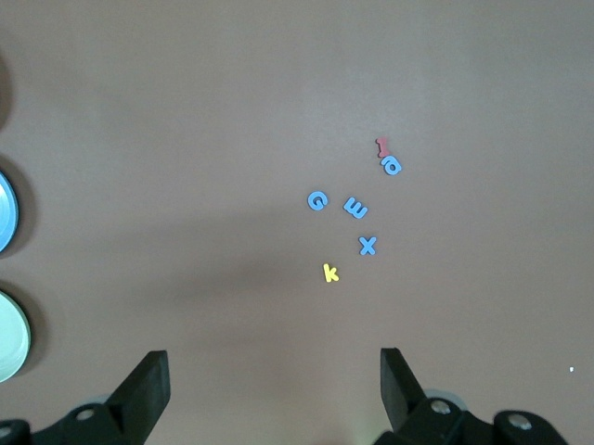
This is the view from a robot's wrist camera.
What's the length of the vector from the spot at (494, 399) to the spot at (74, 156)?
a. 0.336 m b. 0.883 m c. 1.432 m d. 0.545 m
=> b
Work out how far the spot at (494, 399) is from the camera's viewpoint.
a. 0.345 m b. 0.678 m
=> b
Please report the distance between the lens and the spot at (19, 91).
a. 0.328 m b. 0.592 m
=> b
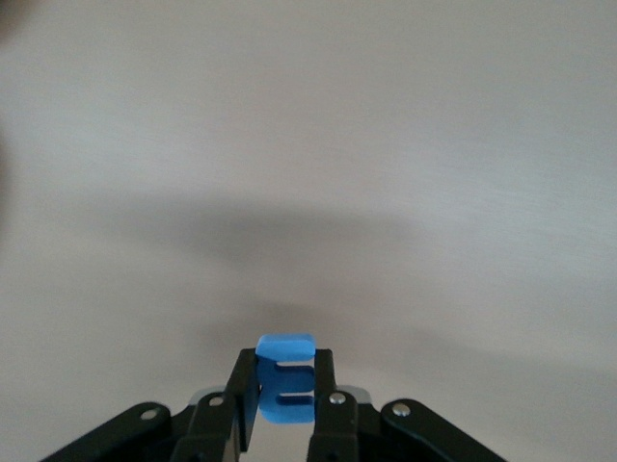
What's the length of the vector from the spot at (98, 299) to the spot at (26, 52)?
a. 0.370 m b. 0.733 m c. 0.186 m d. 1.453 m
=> c
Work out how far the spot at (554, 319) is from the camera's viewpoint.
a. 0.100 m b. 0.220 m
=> b
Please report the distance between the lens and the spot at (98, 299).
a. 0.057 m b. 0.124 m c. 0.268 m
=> c
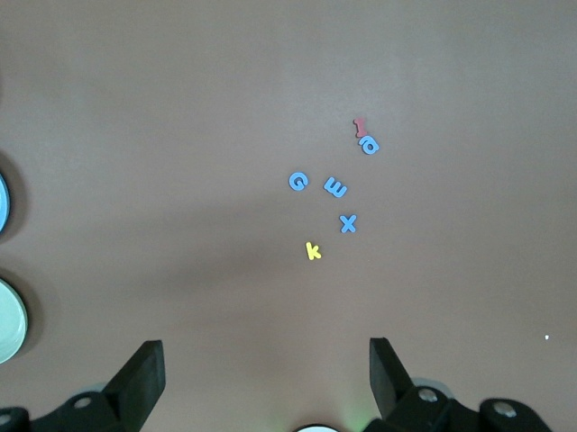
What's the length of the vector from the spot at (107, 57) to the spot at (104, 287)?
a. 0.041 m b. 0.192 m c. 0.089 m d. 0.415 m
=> d
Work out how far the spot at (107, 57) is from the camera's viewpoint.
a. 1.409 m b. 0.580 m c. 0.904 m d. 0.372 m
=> b
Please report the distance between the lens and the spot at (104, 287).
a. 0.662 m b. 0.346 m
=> a
